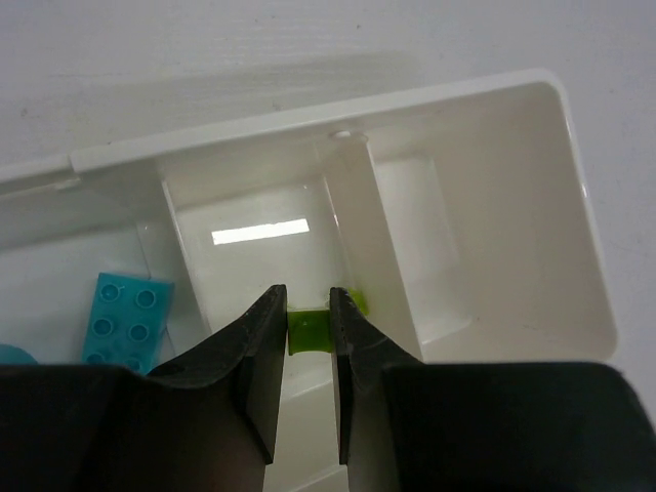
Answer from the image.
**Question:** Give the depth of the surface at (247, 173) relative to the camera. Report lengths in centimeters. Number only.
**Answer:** 18.6

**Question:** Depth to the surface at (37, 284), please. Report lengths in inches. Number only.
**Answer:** 7.7

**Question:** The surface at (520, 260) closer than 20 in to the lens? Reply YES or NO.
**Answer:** YES.

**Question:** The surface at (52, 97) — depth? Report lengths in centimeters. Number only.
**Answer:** 20.0

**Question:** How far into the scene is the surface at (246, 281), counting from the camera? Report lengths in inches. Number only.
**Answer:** 8.7

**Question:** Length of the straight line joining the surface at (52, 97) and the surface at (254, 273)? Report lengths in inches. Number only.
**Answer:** 5.3

